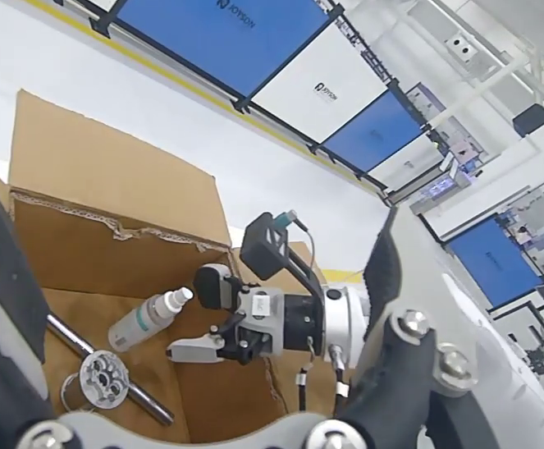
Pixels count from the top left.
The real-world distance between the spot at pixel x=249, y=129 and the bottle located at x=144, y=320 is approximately 309 cm.
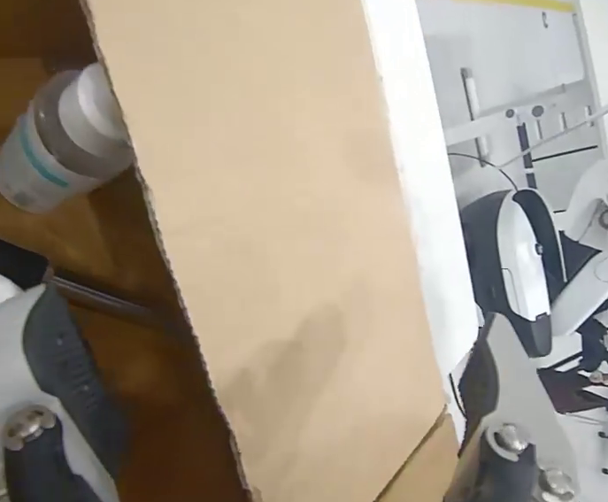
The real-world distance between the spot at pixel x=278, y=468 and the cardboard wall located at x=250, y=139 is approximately 10 cm.
